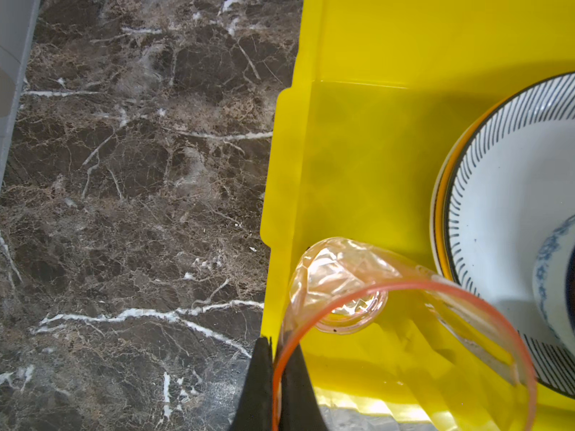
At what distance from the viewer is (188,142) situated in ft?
0.810

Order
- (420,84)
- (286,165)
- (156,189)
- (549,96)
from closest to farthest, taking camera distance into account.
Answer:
(286,165)
(549,96)
(420,84)
(156,189)

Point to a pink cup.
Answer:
(344, 276)

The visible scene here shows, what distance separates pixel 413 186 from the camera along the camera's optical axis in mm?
228

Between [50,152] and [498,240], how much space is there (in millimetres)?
434

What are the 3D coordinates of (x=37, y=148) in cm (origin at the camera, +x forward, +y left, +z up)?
(25.3, 27.7, 6.9)

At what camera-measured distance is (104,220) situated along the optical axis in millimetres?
244

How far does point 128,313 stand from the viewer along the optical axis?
236 millimetres

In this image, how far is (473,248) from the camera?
0.631ft

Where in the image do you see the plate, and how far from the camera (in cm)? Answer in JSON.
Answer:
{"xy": [501, 194], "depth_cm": 19.4}

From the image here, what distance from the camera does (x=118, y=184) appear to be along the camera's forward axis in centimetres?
24.6

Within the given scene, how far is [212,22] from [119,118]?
0.457 feet

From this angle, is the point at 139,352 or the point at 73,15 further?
the point at 73,15

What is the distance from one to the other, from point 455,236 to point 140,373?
0.300 m

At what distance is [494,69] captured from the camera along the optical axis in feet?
0.632

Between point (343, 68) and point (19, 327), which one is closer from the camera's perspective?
point (343, 68)

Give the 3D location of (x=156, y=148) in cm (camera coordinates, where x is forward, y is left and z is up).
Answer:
(24.8, 13.8, 6.6)

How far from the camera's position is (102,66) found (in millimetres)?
257

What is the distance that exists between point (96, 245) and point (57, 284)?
0.056m
